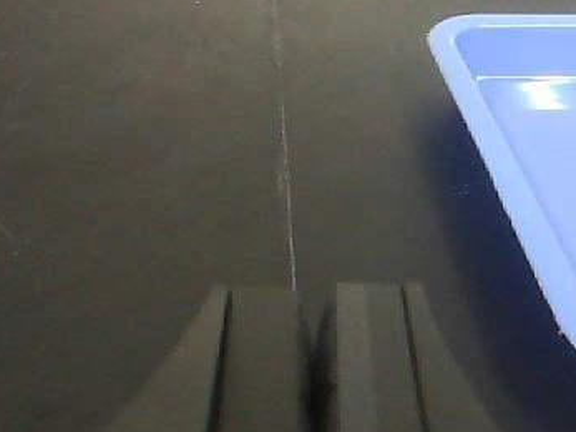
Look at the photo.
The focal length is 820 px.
**How far is the point at (160, 314) from me, looking through this camera (centimetres)?**
31.0

**In terms of distance from the camera, does the black countertop at (39, 105) exceed the point at (370, 24)? Don't guess: give "n/a" if it isn't shown.**
no

**Estimate depth: the point at (289, 281). (in centimetres)**
32.6

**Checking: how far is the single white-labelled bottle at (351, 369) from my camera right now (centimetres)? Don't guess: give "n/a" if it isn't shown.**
n/a

